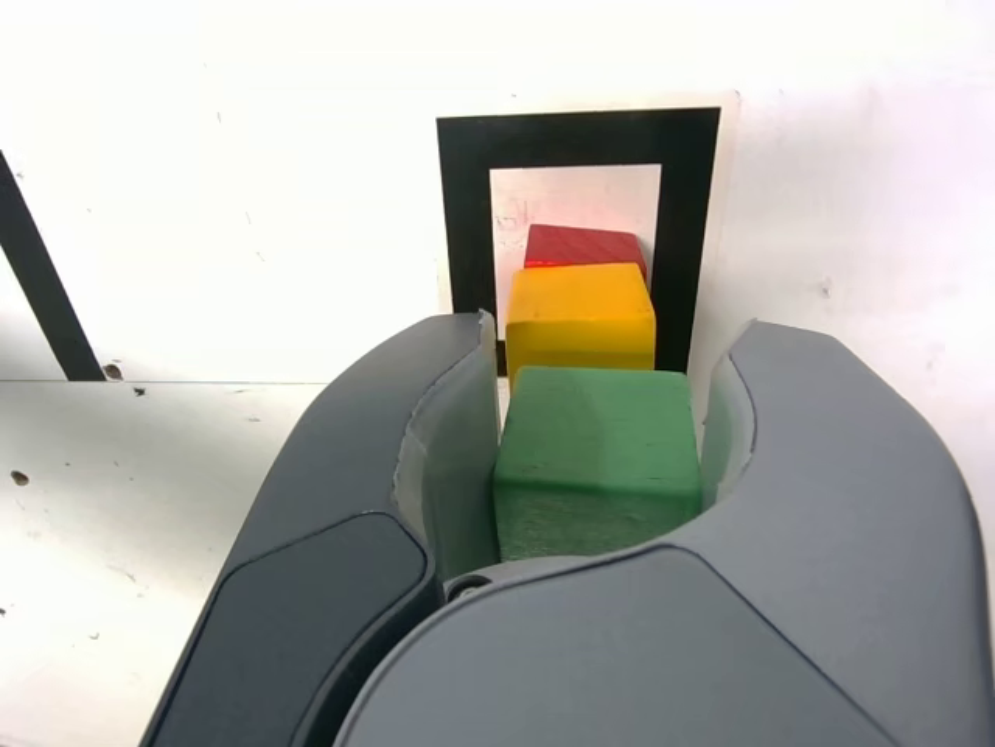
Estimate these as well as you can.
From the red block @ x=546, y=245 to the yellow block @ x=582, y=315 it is 5.5 cm.
